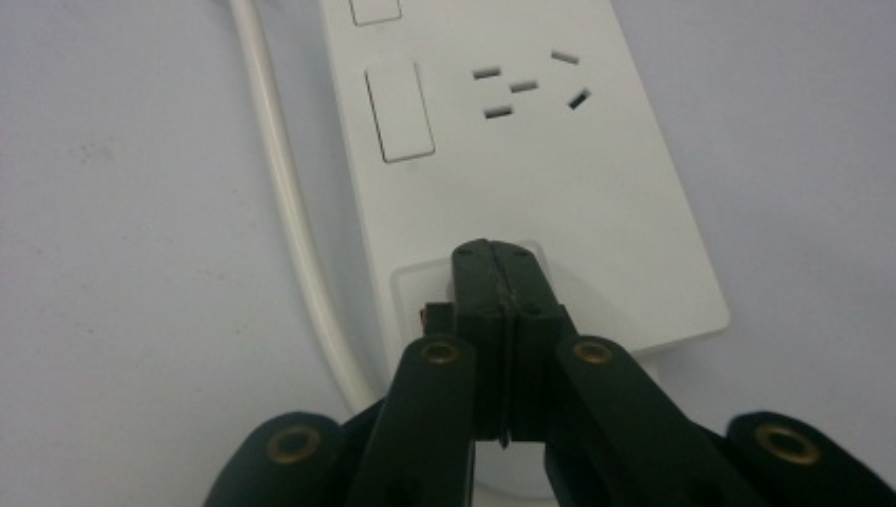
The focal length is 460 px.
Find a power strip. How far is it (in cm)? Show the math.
Location: (529, 159)
Opposite edges: (357, 200), (664, 140)
Span in pixels = sqrt((664 - 357)^2 + (200 - 140)^2) = 313 px
True span: about 8.3 cm
Depth = focal length * true span / span in pixels = 460 * 8.3 / 313 = 12.2 cm
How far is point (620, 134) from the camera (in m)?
0.124
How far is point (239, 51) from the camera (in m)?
0.157
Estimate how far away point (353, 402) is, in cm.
12.0
